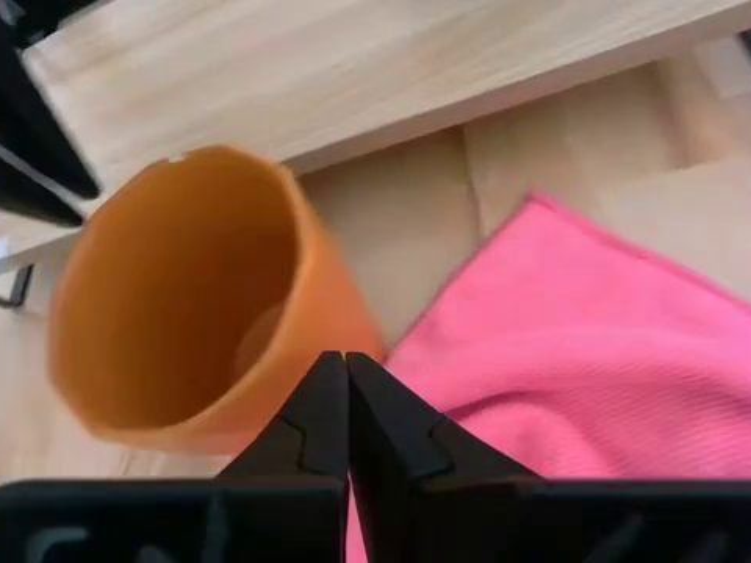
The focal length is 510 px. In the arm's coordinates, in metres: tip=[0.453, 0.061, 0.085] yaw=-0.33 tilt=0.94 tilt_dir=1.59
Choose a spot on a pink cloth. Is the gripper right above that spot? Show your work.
Pink cloth: at (607, 368)
Spot straight below the gripper: (441, 448)
Error right in the image: about 0.056 m
Error up in the image: about 0.014 m
Image right, in the arm's axes = (cos(yaw), sin(yaw)) = (cos(-0.33), sin(-0.33)) = (0.946, -0.324)
Image up, in the arm's axes = (-sin(yaw), cos(yaw)) = (0.324, 0.946)
Move = error right * image right + error up * image up = 0.056 * (0.946, -0.324) + 0.014 * (0.324, 0.946) = (0.058, -0.005) m
Goal = tip + move = (0.453, 0.061) + (0.058, -0.005) = (0.511, 0.056) m
Length of the move = sqrt(0.058^2 + (-0.005)^2) = 0.058 m
Lined up (within 0.02 m)? 0.058 >= 0.02, so no
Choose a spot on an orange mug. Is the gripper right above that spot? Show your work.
Orange mug: at (207, 297)
Spot straight below the gripper: (441, 448)
Error right in the image: about -0.077 m
Error up in the image: about 0.057 m
Image right, in the arm's axes = (cos(yaw), sin(yaw)) = (cos(-0.33), sin(-0.33)) = (0.946, -0.324)
Image up, in the arm's axes = (-sin(yaw), cos(yaw)) = (0.324, 0.946)
Move = error right * image right + error up * image up = -0.077 * (0.946, -0.324) + 0.057 * (0.324, 0.946) = (-0.054, 0.079) m
Goal = tip + move = (0.453, 0.061) + (-0.054, 0.079) = (0.399, 0.140) m
Length of the move = sqrt((-0.054)^2 + 0.079^2) = 0.096 m
Lined up (within 0.02 m)? 0.096 >= 0.02, so no
